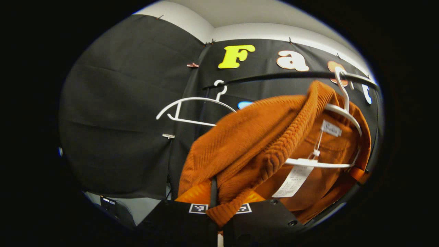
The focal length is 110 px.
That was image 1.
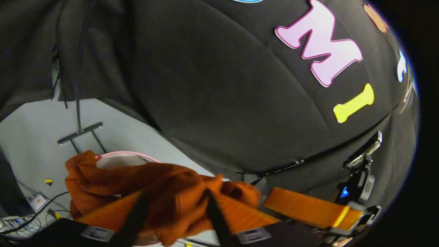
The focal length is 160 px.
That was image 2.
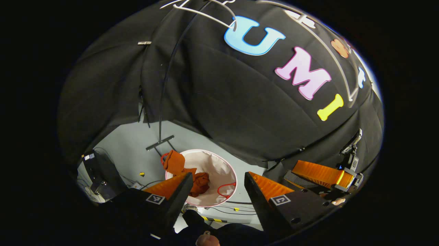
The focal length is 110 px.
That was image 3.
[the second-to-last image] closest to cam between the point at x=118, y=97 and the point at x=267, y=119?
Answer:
The point at x=267, y=119 is nearer.
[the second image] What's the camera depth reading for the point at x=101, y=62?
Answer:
Around 64.3 cm.
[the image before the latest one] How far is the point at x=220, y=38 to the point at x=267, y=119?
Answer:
I get 45.3 cm.
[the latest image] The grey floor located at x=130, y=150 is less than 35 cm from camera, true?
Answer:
no
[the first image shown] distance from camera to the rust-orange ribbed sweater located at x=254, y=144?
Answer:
Looks like 9.0 cm.
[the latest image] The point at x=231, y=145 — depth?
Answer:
About 115.5 cm from the camera.
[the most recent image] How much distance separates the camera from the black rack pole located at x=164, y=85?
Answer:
It's about 48.5 cm away.
